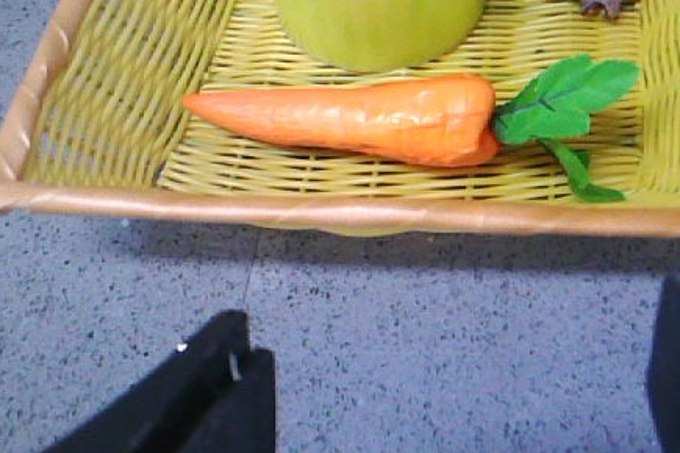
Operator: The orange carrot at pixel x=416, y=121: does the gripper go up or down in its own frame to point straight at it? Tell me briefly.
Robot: It's down in the gripper's frame.
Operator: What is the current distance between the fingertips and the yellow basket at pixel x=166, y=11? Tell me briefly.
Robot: About 303 millimeters.
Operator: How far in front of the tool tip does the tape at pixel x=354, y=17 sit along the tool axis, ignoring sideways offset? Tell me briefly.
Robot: Around 244 millimeters forward.
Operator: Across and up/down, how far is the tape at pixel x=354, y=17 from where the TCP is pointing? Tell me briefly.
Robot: 44 millimeters left and 5 millimeters up in the tool frame.
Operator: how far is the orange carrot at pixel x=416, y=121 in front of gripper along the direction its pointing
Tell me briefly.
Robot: Estimated 195 millimeters.
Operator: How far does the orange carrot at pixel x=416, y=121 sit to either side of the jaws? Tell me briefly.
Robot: Looks like 14 millimeters left.
